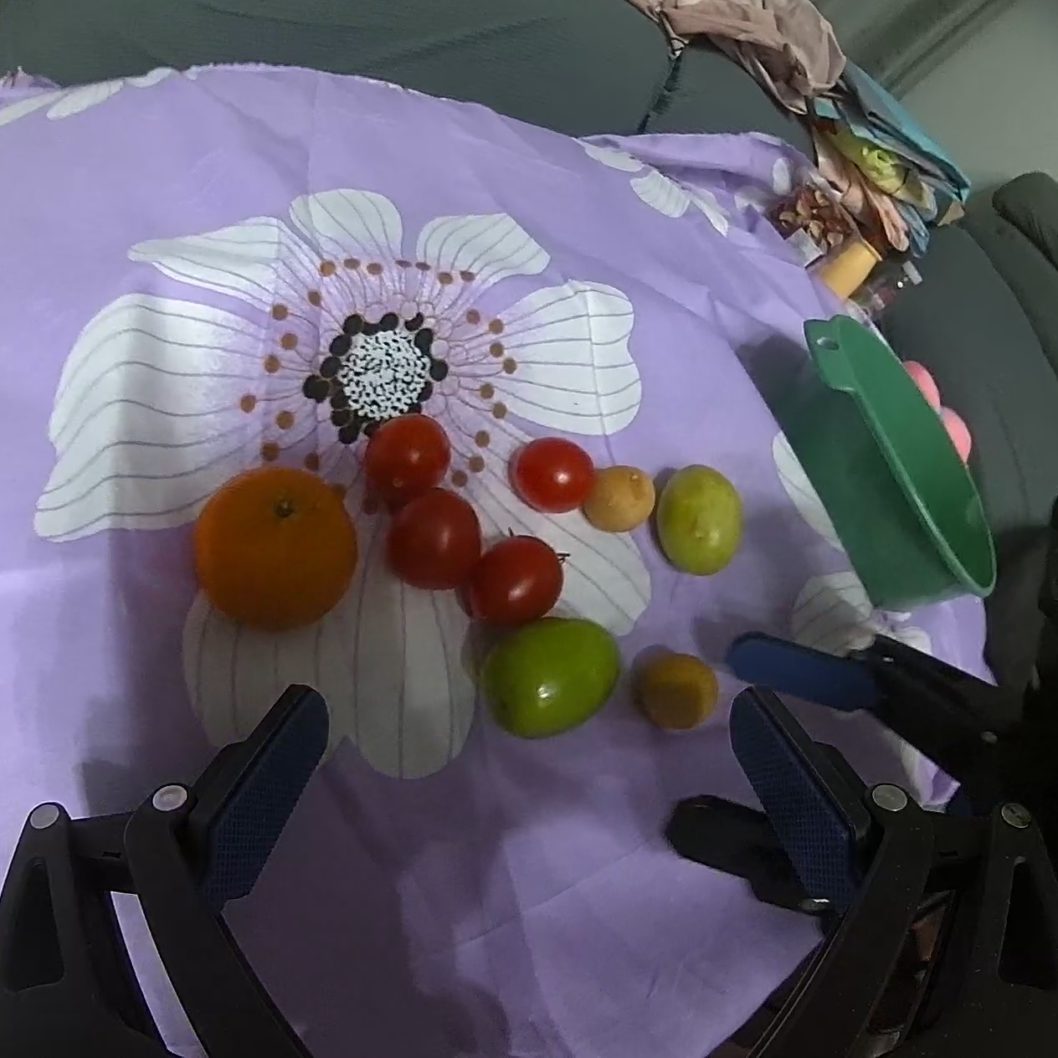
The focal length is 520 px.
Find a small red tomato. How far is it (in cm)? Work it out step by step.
Pixel: (551, 470)
Edge pixels: (510, 475), (593, 475)
Span in the image = 593 - 510 = 83 px
Real span ≈ 2.9 cm
Distance = focal length * real span / span in the image = 520 * 2.9 / 83 = 18.2 cm
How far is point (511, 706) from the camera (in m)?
0.129
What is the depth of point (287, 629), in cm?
11.6
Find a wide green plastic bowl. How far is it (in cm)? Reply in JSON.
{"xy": [885, 470], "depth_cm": 20.6}
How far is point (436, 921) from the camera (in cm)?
10.4
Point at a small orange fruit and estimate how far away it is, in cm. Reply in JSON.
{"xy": [276, 541], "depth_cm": 10.6}
